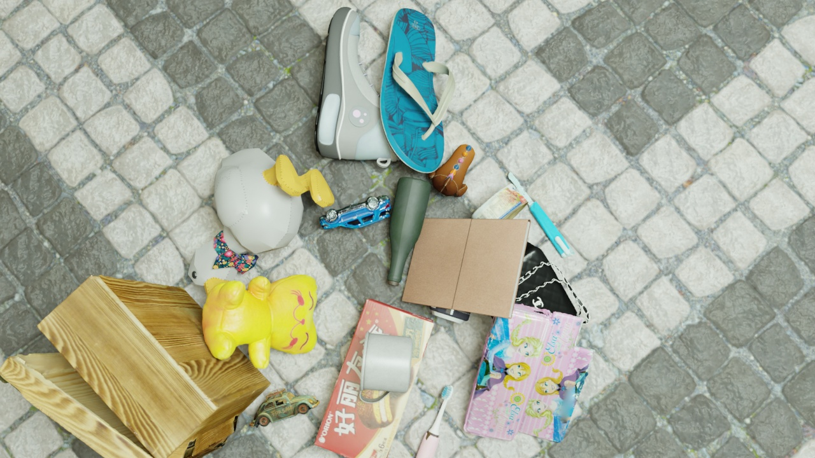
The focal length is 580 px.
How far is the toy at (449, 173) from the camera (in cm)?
92.8
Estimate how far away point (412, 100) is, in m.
0.904
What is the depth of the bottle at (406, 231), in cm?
94.2
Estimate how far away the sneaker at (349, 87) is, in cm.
96.3
